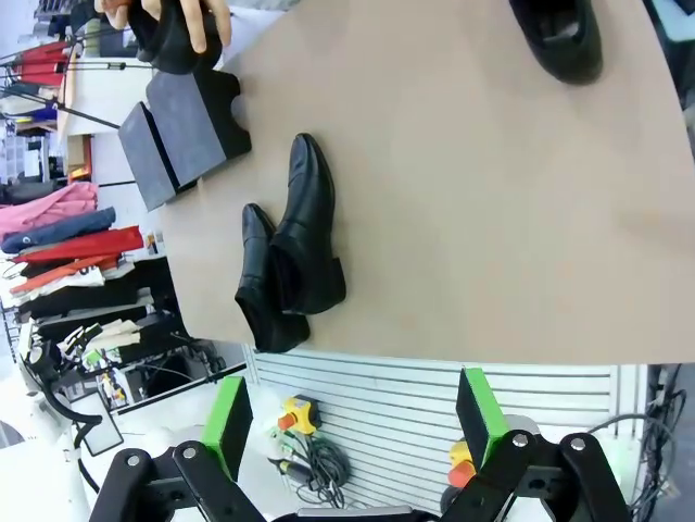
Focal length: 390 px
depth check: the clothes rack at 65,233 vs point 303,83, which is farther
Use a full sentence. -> Seen from the camera, of the clothes rack at 65,233 and point 303,83 the further one is the clothes rack at 65,233.
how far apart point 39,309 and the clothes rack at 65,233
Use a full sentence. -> The distance separating point 39,309 and the clothes rack at 65,233 is roughly 43.4 centimetres.
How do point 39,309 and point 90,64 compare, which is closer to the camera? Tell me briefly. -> Depth-wise, of point 39,309 and point 90,64, the nearer is point 39,309.
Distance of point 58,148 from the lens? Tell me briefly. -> The camera is separated from point 58,148 by 524.1 centimetres.
